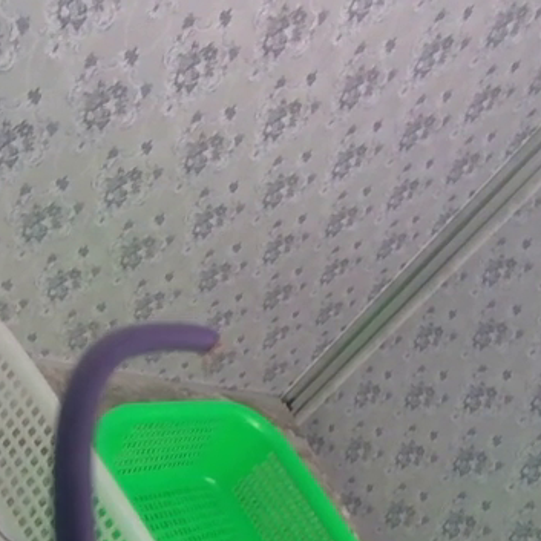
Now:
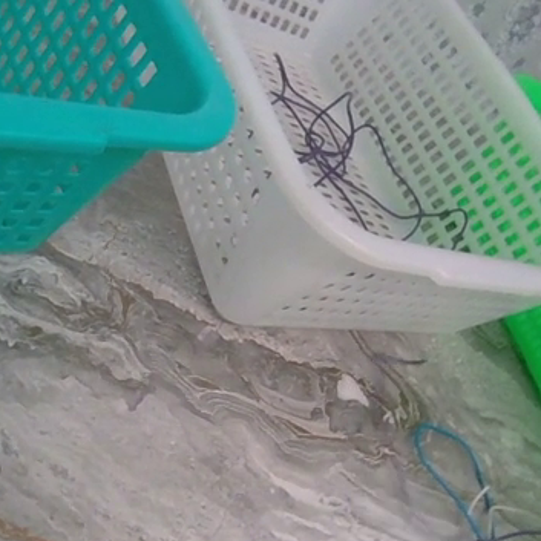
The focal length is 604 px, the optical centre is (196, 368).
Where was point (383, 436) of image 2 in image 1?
out of view
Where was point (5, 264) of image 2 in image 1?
out of view
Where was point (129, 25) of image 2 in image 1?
out of view
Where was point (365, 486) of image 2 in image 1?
out of view
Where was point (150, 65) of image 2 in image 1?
out of view
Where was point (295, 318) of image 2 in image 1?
out of view
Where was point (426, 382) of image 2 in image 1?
out of view
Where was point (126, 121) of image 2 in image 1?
out of view
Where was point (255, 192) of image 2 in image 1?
out of view
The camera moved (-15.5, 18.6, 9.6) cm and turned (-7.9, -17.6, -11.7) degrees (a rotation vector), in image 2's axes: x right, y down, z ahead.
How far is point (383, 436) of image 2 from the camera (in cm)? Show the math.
In image 1: out of view, so can't triangulate
Depth by eye ≈ 32.3 cm
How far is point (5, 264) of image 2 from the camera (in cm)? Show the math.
In image 1: out of view, so can't triangulate
Depth by eye ≈ 25.8 cm
